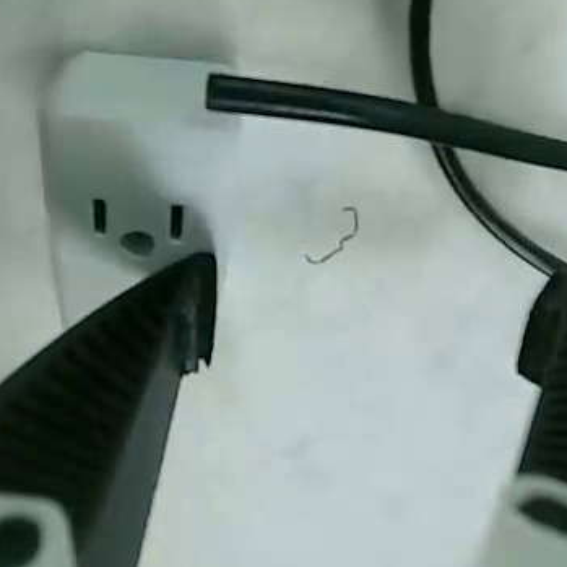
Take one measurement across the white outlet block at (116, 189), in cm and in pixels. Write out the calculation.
True size: about 3.3 cm
Opposite edges: (46, 189), (228, 189)
Size in the image = 228 - 46 = 182 px
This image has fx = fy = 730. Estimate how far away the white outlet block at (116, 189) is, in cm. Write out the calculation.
Depth = focal length * true size / size in the image = 730 * 3.3 / 182 = 13.2 cm
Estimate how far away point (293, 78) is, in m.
0.118
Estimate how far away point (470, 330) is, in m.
0.144
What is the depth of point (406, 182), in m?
0.127
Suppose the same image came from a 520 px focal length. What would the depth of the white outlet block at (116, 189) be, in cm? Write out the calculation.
Depth = focal length * true size / size in the image = 520 * 3.3 / 182 = 9.4 cm
